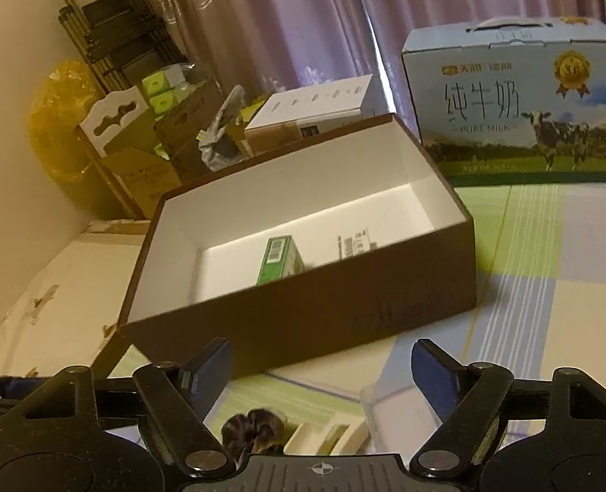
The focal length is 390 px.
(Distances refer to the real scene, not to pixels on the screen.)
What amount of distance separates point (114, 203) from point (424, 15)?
4.570ft

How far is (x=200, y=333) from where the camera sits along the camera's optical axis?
1.155ft

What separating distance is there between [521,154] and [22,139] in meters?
1.680

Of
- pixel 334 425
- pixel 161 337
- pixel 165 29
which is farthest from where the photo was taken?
pixel 165 29

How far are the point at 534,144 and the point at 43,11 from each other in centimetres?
184.7

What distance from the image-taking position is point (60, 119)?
123.6 centimetres

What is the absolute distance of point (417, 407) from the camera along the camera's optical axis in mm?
313

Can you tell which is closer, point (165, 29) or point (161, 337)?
point (161, 337)

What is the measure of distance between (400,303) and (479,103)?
25.9 cm

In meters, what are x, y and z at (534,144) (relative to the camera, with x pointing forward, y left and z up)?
(0.421, -0.285, 0.127)

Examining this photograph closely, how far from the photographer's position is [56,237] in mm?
1480

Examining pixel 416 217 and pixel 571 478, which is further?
pixel 416 217

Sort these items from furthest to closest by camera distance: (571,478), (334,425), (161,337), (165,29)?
(165,29) > (161,337) > (334,425) > (571,478)

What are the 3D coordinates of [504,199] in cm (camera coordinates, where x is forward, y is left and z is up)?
(46.2, -25.8, 6.1)

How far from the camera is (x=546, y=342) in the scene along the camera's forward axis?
306 millimetres

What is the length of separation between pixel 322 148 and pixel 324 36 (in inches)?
43.88

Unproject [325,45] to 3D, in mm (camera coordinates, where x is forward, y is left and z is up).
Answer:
(1414, -80, 784)

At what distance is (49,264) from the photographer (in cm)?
146.3

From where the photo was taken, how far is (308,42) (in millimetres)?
1430

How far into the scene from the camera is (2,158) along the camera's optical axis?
122.0cm

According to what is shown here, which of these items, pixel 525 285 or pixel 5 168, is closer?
pixel 525 285

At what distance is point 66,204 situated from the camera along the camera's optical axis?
4.917 ft

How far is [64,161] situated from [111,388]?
1.578 meters
